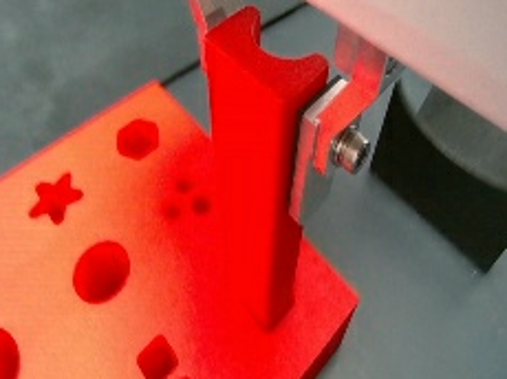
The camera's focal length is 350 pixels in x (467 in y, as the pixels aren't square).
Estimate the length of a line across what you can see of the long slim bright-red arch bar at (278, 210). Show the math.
True size ≈ 11.6 cm
Edge pixels: (266, 54), (287, 309)
Apparent size = sqrt((287 - 266)^2 + (309 - 54)^2) = 256 px
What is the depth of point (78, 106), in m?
0.347
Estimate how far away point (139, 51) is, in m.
0.373
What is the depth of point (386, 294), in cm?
26.9
